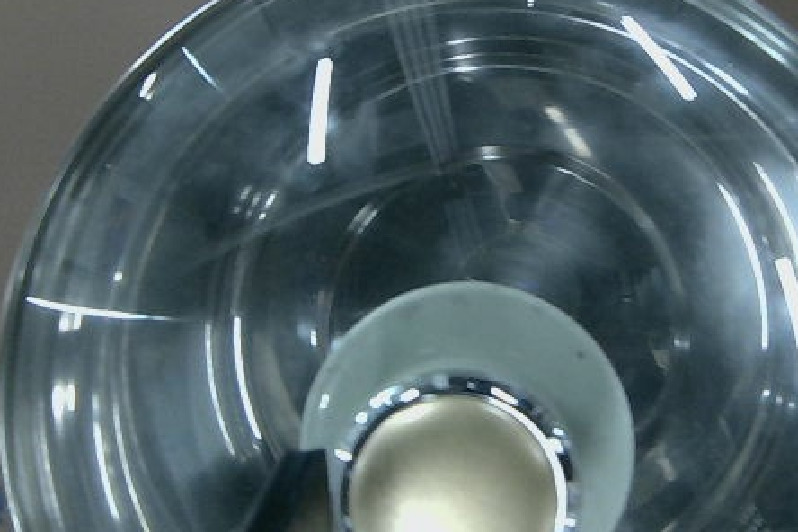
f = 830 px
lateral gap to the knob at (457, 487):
2.2 cm left.
